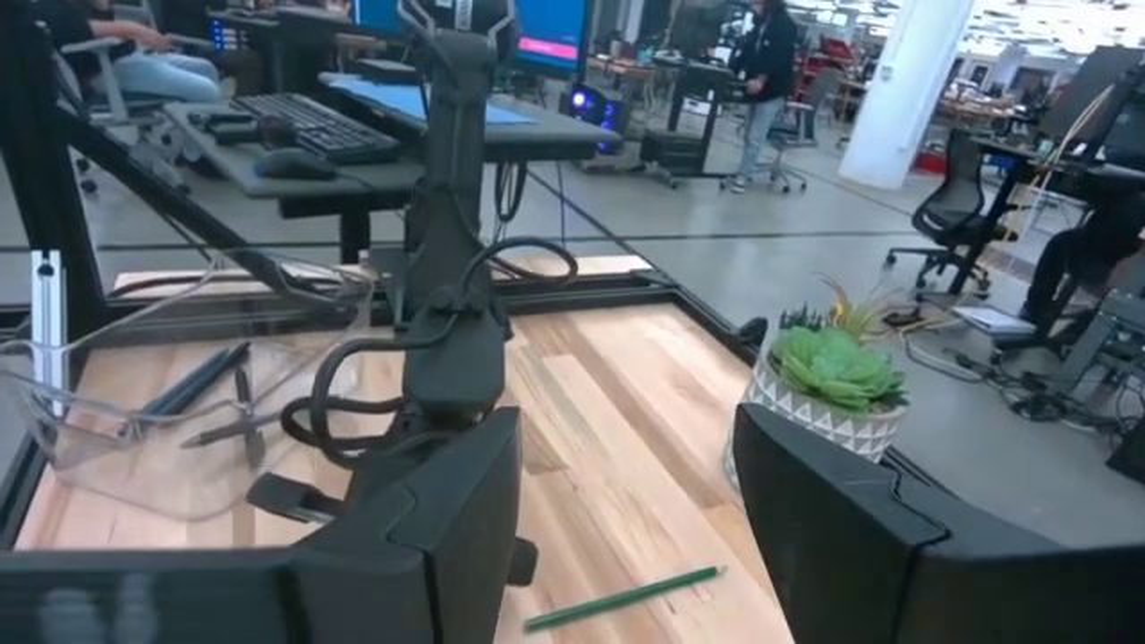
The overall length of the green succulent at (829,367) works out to 11.8 cm.
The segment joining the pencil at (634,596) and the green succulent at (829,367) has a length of 24.4 cm.
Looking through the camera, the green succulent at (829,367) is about 48.6 cm away.
